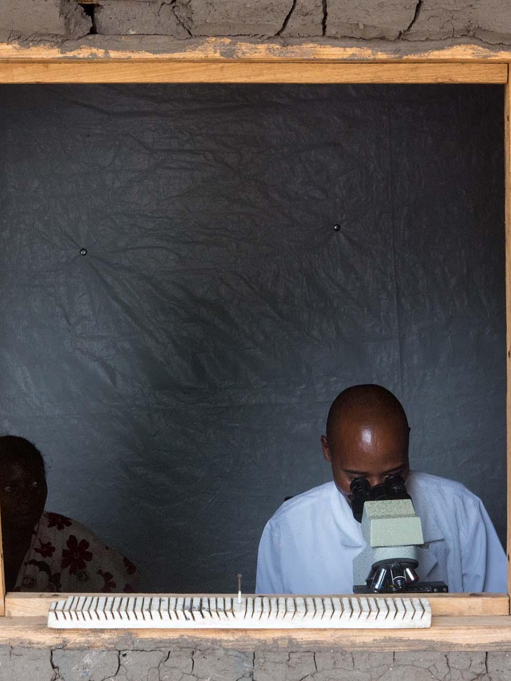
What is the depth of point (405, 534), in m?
2.06
